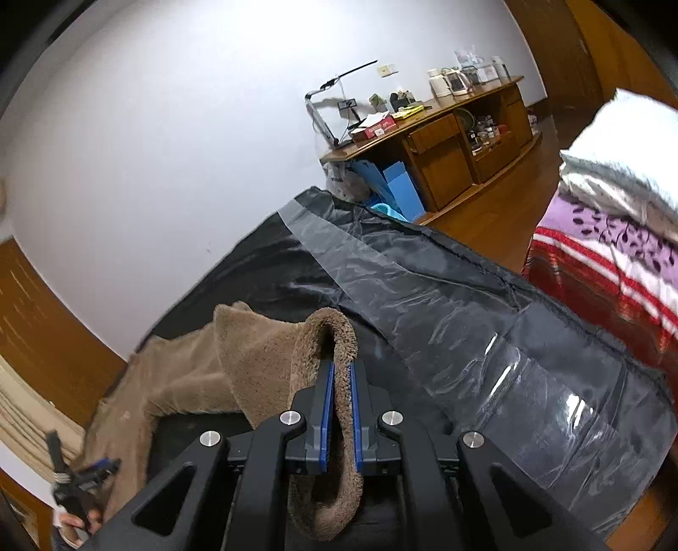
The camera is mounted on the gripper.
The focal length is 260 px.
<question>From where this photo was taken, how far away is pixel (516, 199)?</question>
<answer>The depth is 1178 millimeters.</answer>
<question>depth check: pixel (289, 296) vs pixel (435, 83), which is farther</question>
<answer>Pixel (435, 83), by depth.</answer>
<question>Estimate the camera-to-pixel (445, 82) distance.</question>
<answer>Its depth is about 1335 millimeters.</answer>
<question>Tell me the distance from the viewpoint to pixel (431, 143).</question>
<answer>Somewhere near 1192 millimeters.</answer>
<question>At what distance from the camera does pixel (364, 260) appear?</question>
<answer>239 millimeters or so.</answer>
